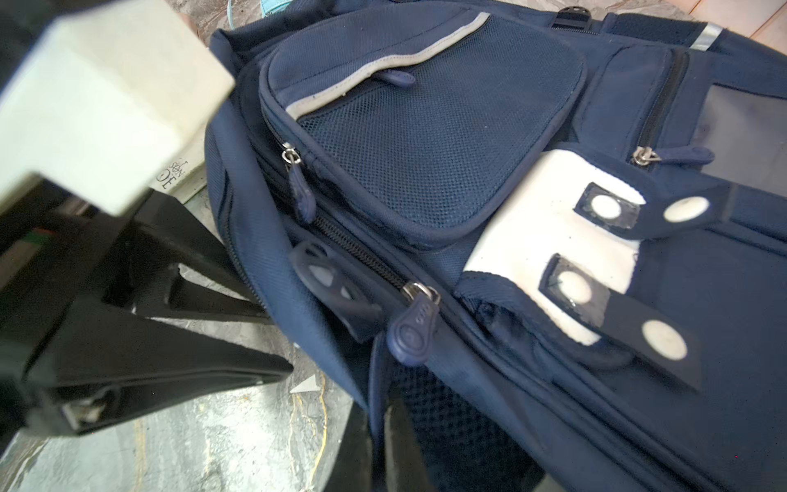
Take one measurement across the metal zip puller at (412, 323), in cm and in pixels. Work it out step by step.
Real span ~ 1.4 cm
Endpoints: (393, 320), (435, 328)
Span in the image = sqrt((435 - 393)**2 + (328 - 320)**2) = 43 px
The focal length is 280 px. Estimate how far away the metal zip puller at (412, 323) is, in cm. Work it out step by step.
Depth = focal length * real span / span in the image = 280 * 1.4 / 43 = 9.1 cm
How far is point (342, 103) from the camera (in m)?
0.148
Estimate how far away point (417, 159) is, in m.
0.141
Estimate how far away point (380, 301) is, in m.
0.104
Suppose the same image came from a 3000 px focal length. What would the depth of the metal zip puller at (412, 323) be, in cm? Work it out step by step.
Depth = focal length * real span / span in the image = 3000 * 1.4 / 43 = 97.7 cm
